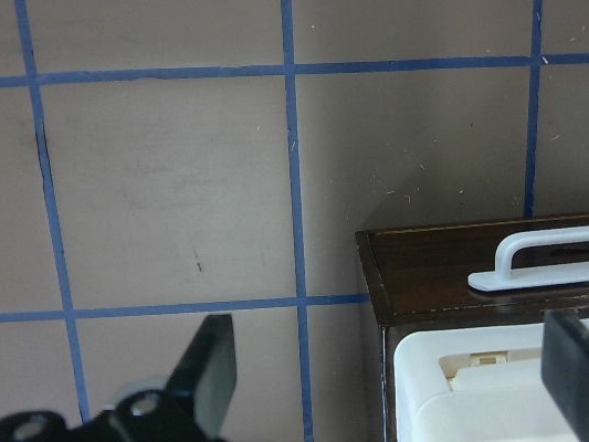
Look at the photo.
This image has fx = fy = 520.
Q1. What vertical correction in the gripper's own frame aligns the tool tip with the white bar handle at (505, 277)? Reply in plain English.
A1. For the arm to point straight at the white bar handle at (505, 277), its up/down shift in gripper coordinates is 0.063 meters down.

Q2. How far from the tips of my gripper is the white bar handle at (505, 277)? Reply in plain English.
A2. From the fingertips, the distance to the white bar handle at (505, 277) comes to 0.229 meters.

